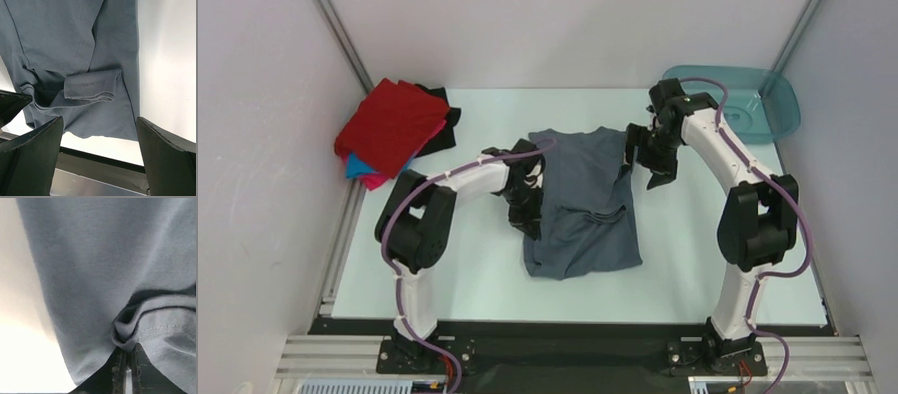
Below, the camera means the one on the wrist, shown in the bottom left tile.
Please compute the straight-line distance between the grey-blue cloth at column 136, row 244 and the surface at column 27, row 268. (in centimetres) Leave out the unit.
4.2
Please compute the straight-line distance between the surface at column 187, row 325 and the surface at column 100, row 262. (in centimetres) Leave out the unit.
5.9
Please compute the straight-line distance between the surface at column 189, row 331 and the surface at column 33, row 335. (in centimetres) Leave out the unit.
7.8
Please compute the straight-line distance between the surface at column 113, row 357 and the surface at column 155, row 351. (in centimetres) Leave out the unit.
3.9
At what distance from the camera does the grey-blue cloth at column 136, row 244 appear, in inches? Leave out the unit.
3.7
